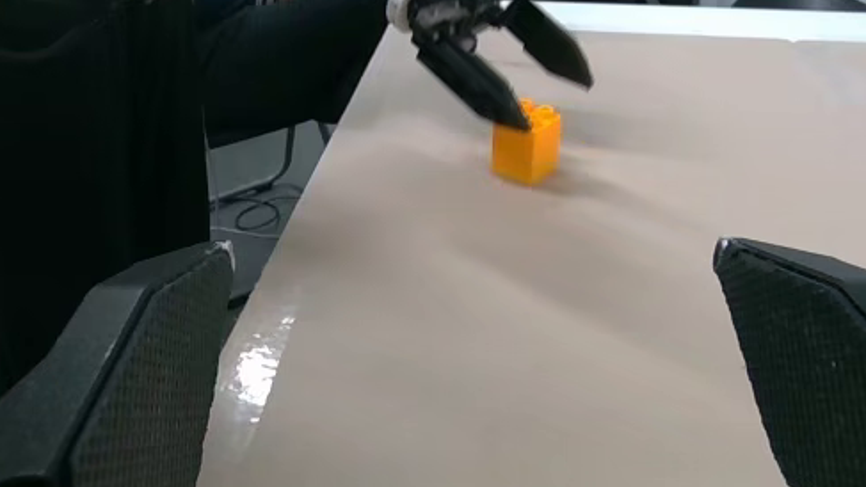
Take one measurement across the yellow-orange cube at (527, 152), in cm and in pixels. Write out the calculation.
True span ~ 5.1 cm
Endpoints: (527, 100), (527, 183)
Span in the image = 183 - 100 = 83 px
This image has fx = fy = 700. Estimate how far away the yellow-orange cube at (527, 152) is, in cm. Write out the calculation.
Distance = focal length * true span / span in the image = 700 * 5.1 / 83 = 43.0 cm
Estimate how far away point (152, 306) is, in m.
0.074
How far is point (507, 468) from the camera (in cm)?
24.6
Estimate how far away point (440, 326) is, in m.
0.314
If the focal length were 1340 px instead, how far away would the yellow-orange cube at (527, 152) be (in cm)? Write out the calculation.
Distance = focal length * true span / span in the image = 1340 * 5.1 / 83 = 82.3 cm
